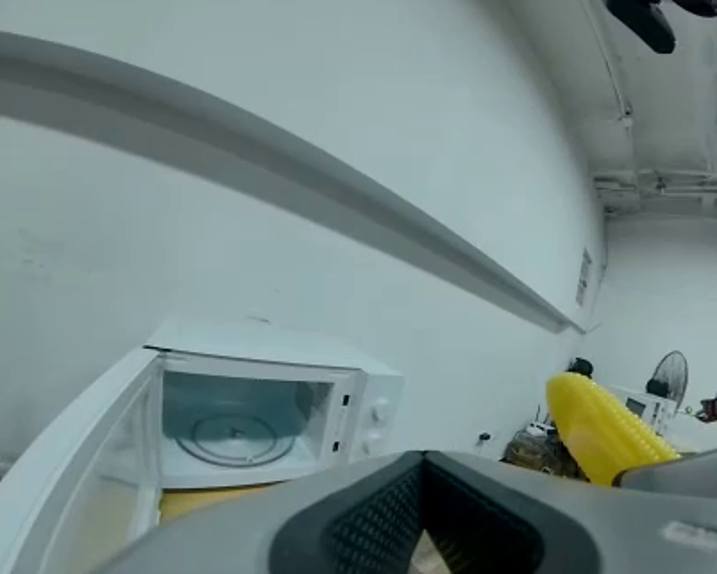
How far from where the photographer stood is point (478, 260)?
128.0 cm

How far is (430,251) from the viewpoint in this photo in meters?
1.174

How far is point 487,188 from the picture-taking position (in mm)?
1145

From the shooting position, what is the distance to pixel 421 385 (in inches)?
48.13

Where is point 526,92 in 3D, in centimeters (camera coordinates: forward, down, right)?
(132.5, -128.0, 97.4)

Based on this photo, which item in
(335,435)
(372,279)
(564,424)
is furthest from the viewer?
(372,279)

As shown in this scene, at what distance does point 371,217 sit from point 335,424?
0.747 metres

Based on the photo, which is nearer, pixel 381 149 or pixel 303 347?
pixel 303 347

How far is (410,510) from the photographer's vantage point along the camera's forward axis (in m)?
0.076

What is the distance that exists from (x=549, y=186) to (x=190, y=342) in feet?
6.856

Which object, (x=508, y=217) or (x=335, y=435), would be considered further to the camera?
(x=508, y=217)

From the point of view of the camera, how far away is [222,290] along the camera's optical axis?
0.776 metres

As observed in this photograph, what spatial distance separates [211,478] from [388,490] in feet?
1.580

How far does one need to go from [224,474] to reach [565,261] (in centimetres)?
245.8

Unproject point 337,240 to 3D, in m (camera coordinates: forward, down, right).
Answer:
(0.949, -0.161, -0.075)

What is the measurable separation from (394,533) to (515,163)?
166.0 centimetres

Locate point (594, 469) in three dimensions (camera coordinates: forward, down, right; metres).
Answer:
(0.091, 0.099, 0.126)

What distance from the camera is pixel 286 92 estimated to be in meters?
0.671

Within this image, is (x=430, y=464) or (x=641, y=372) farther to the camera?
(x=641, y=372)

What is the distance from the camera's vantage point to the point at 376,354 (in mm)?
1068

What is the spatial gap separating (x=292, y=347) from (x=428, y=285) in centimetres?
80.1

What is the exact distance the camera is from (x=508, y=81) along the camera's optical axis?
1212mm

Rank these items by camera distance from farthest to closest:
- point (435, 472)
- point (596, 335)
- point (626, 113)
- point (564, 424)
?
point (596, 335) → point (626, 113) → point (564, 424) → point (435, 472)
